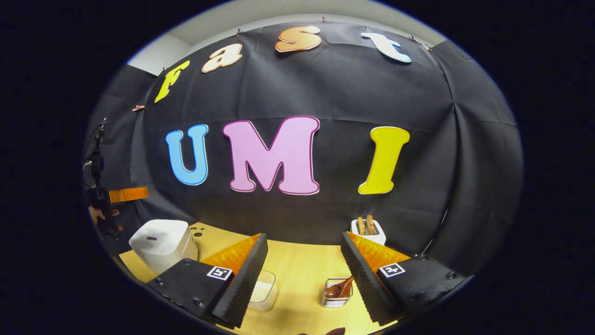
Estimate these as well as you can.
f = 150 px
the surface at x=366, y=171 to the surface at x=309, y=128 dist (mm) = 261
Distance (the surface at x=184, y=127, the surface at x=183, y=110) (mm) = 104
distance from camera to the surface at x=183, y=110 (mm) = 487
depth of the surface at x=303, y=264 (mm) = 492
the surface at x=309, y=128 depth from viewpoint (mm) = 461
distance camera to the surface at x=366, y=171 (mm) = 494
